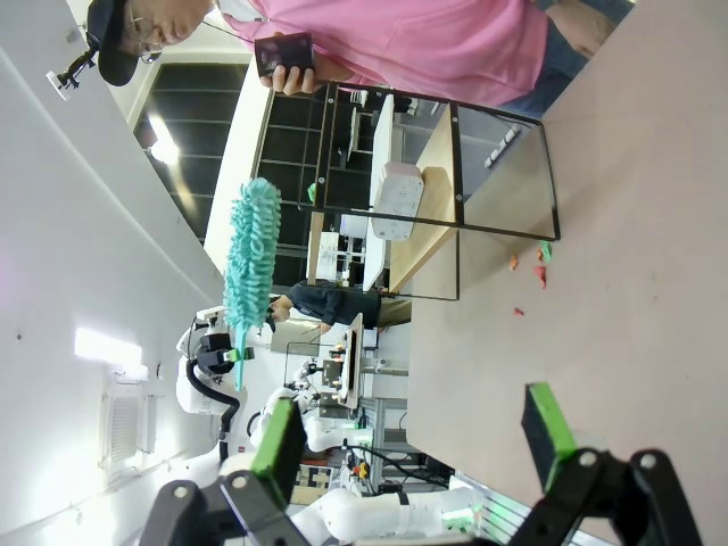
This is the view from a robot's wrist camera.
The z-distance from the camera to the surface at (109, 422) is 2.5 m.
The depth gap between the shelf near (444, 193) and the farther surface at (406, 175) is 0.1 m.
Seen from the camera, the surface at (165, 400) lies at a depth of 3.5 m.
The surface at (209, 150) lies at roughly 5.4 m from the camera.
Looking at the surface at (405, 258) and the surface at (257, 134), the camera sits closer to the surface at (405, 258).
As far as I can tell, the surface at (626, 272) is 0.4 m from the camera.
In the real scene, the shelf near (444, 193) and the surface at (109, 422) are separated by 2.9 m, point to point.
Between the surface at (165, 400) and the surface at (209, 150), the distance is 3.5 m.
